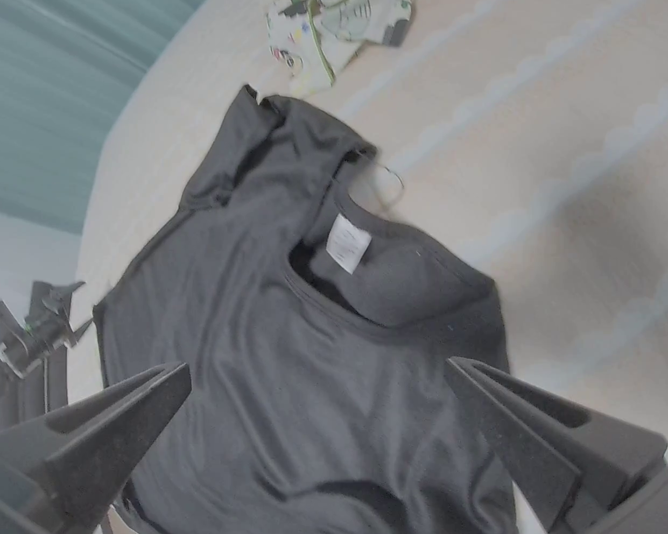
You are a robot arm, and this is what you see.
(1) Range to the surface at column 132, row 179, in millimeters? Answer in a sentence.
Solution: From the lens, the surface at column 132, row 179 is about 519 millimeters away.
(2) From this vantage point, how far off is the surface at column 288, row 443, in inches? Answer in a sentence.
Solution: The camera sees the surface at column 288, row 443 at a depth of 7.3 inches.
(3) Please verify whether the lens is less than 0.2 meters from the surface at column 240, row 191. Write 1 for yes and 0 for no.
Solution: 0
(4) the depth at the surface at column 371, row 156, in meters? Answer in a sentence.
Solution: The surface at column 371, row 156 appears at a camera distance of 0.190 meters.
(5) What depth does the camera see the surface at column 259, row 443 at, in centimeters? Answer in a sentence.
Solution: From the lens, the surface at column 259, row 443 is about 19.5 centimeters away.
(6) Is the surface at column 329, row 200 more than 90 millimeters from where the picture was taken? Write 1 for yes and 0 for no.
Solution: 1
